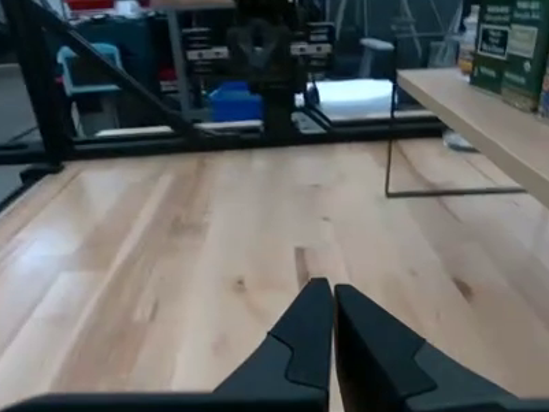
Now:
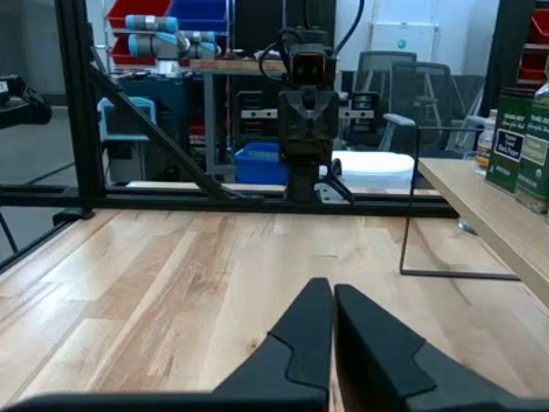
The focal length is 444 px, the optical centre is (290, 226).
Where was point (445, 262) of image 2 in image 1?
[431, 181]
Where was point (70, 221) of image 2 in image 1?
[39, 176]
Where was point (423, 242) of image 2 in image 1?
[408, 164]
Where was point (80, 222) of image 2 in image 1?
[49, 176]
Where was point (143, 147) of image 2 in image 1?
[113, 97]
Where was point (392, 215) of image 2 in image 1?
[374, 139]
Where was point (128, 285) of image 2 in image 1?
[105, 235]
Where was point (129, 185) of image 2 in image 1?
[98, 134]
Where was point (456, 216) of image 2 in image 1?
[440, 134]
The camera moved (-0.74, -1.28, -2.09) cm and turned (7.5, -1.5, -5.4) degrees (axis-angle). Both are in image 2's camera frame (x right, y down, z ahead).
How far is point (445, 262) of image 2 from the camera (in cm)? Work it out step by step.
Match in image 1: (431, 181)
Lens distortion: small
With the camera's turn undone = (431, 181) rotated by (-7.5, 1.5, 5.4) degrees = (444, 253)
Shift in y = 253 - 262 = -9 px, too small to triangulate
Estimated depth ≈ 59.5 cm
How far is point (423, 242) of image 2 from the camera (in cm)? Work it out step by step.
Match in image 1: (408, 164)
Lens distortion: small
With the camera's turn undone = (408, 164) rotated by (-7.5, 1.5, 5.4) degrees = (422, 234)
Shift in y = 234 - 242 = -8 px, too small to triangulate
Estimated depth ≈ 65.6 cm
